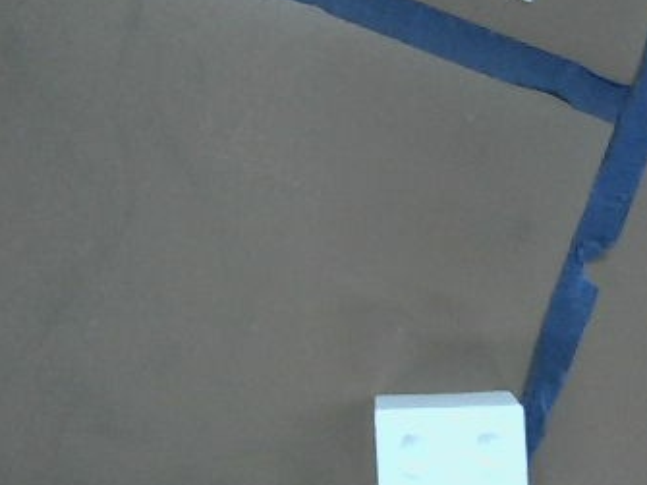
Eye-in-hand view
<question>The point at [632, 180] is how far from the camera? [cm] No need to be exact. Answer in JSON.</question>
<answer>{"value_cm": 21}</answer>
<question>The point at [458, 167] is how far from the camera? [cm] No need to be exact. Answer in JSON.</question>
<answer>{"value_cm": 21}</answer>
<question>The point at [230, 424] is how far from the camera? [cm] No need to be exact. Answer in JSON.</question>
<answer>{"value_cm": 21}</answer>
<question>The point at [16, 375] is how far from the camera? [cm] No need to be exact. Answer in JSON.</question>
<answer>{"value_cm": 21}</answer>
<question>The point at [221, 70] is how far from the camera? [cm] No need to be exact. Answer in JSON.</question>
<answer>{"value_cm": 21}</answer>
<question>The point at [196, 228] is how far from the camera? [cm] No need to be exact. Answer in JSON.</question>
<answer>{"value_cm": 21}</answer>
